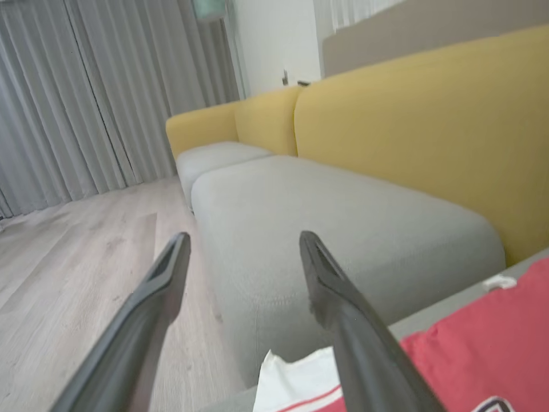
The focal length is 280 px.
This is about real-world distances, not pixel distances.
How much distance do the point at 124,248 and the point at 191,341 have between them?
95.2cm

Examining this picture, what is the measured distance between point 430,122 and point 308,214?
1.265ft

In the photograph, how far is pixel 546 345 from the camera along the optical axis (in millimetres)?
268

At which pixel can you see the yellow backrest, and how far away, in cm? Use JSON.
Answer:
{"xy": [449, 131], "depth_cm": 69.4}

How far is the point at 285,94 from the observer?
5.027ft

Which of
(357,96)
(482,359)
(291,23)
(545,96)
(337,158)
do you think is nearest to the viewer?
(482,359)

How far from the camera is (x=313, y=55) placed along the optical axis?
5.473 ft

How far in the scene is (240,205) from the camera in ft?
2.655

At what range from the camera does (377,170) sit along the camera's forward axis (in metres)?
0.950

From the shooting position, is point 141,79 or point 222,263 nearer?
point 222,263

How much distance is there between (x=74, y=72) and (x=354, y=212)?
3.251 meters

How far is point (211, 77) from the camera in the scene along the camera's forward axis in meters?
3.125

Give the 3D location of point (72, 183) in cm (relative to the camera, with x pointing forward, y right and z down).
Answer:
(285.0, -221.6, -25.0)

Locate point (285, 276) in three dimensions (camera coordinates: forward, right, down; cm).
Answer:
(48.7, 1.8, 12.3)

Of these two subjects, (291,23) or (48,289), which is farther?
(291,23)

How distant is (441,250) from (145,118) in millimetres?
3159

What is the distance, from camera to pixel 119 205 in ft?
7.740

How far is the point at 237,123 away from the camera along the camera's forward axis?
2.440 m
